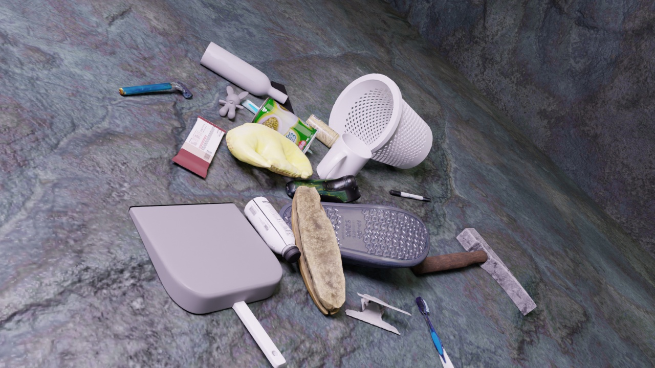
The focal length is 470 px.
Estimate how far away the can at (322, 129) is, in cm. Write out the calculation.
Opposite edges: (307, 119), (335, 142)
Actual size across the line of sight ≈ 8.1 cm
Size in pixels = sqrt((335 - 307)^2 + (142 - 119)^2) = 36 px
Distance from the camera = focal length * actual size / size in pixels = 470 * 8.1 / 36 = 105.8 cm
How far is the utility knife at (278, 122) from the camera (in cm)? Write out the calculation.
Opposite edges: (245, 100), (312, 140)
Actual size across the line of sight ≈ 16.2 cm
Size in pixels = sqrt((312 - 245)^2 + (140 - 100)^2) = 78 px
Distance from the camera = focal length * actual size / size in pixels = 470 * 16.2 / 78 = 97.6 cm
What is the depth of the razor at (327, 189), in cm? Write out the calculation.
Opposite edges: (286, 194), (358, 187)
Actual size across the line of sight ≈ 13.2 cm
Size in pixels = sqrt((358 - 286)^2 + (194 - 187)^2) = 72 px
Distance from the camera = focal length * actual size / size in pixels = 470 * 13.2 / 72 = 86.2 cm
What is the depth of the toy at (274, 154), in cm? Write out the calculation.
Opposite edges: (226, 135), (311, 167)
Actual size across the line of sight ≈ 16.2 cm
Size in pixels = sqrt((311 - 226)^2 + (167 - 135)^2) = 91 px
Distance from the camera = focal length * actual size / size in pixels = 470 * 16.2 / 91 = 83.7 cm
